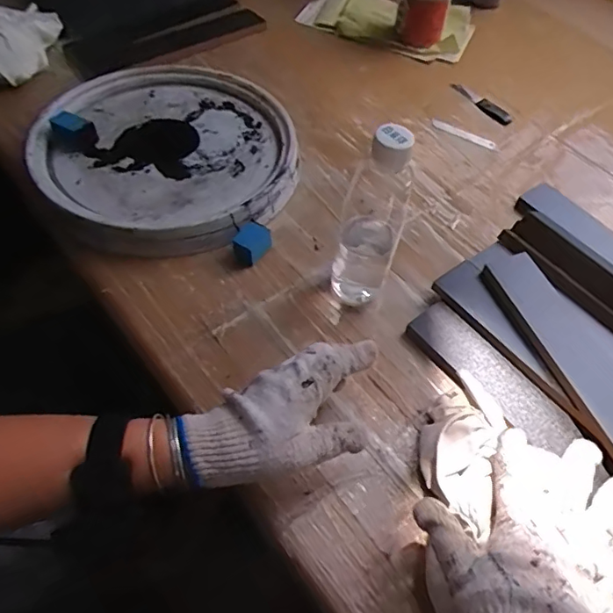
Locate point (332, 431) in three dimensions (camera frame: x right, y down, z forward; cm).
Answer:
(2.0, 9.4, 39.2)

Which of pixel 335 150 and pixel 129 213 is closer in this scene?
pixel 129 213

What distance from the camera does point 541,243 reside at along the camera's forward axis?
55.8 centimetres

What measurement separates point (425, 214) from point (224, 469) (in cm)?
39.2

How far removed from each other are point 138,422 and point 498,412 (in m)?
0.289

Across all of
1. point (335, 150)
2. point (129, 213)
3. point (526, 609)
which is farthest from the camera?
point (335, 150)

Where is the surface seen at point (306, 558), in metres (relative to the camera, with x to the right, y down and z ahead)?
(0.001, 0.192, 0.399)

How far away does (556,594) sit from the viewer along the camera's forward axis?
11.55 inches

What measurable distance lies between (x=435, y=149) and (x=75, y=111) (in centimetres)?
44.5

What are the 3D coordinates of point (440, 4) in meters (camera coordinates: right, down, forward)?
(0.203, -0.454, 0.791)

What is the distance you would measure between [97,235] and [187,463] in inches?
12.19

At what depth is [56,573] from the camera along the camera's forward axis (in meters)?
0.488

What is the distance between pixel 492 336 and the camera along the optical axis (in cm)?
50.6

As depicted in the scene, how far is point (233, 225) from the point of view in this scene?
566 millimetres

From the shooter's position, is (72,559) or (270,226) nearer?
(72,559)

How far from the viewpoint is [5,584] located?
45.3cm

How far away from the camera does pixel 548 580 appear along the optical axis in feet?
0.992

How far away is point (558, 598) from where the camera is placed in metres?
0.292

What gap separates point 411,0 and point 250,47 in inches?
9.90

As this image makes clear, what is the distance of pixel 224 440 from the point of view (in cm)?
36.6

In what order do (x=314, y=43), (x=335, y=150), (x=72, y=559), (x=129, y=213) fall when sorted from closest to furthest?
(x=72, y=559) < (x=129, y=213) < (x=335, y=150) < (x=314, y=43)

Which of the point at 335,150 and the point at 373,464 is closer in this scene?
the point at 373,464

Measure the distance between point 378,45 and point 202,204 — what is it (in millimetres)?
470
